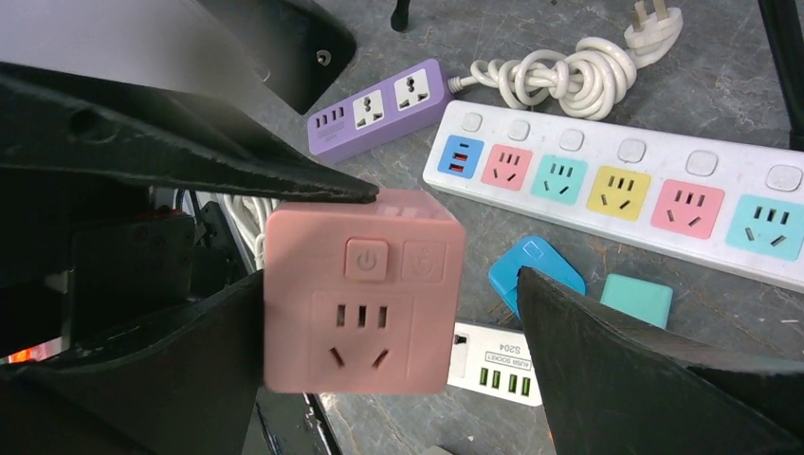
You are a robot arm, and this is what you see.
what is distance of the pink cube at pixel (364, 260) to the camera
11.9cm, roughly.

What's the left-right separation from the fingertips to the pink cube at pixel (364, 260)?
About 0.9cm left, I think.

